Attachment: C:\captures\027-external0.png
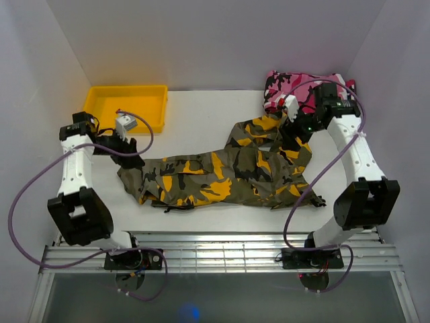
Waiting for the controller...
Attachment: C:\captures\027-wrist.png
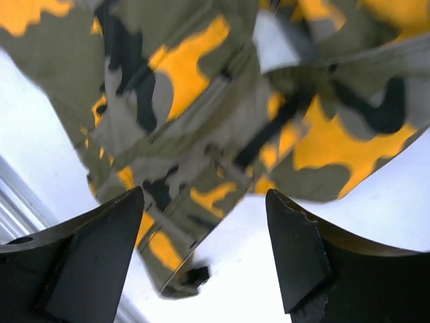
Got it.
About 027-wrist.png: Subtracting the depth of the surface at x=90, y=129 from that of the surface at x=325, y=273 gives -220 mm.
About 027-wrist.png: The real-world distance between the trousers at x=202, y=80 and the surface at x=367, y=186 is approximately 247 mm.
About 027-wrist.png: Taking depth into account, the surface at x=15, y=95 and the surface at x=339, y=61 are 356 mm apart.
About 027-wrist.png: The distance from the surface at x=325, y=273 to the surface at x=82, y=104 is 291 mm.
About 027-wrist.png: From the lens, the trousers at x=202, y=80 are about 254 mm away.
